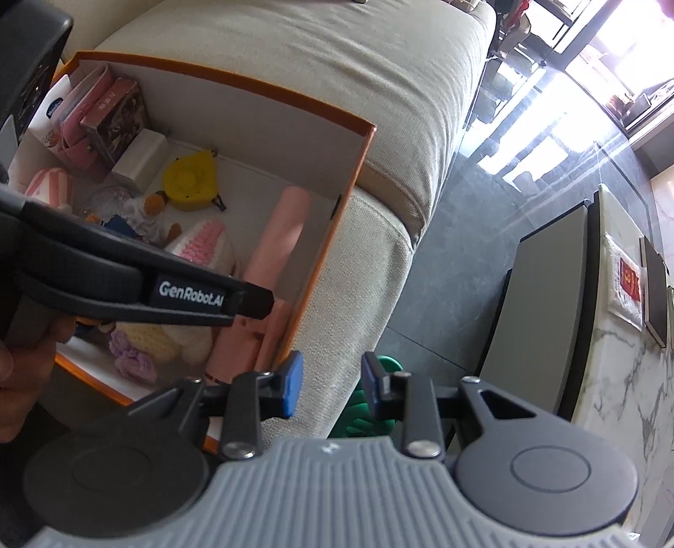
Query: which is nearer, point (x=196, y=391) or point (x=519, y=307)
Reply in plain English.
Result: Pretty sure it's point (x=196, y=391).
Query: hey which is further back, point (x=544, y=217) or point (x=310, y=200)
Reply in plain English.
Result: That's point (x=544, y=217).
Query: If you measured from the camera, would point (x=431, y=132) or point (x=349, y=242) be closer? Reply in plain English.
Result: Closer: point (x=349, y=242)
Query: At what distance from the camera does point (x=441, y=328) appear? Reply in plain English.
Result: 0.753 metres from the camera.
Query: Tell me how far it is between point (x=441, y=328) and point (x=431, y=132). Reply in plain English.
Result: Close to 0.508 metres.
Query: Point (x=544, y=217) is how far from point (x=196, y=391)? Reply in plain English.
Result: Straight line: 1.213 metres.
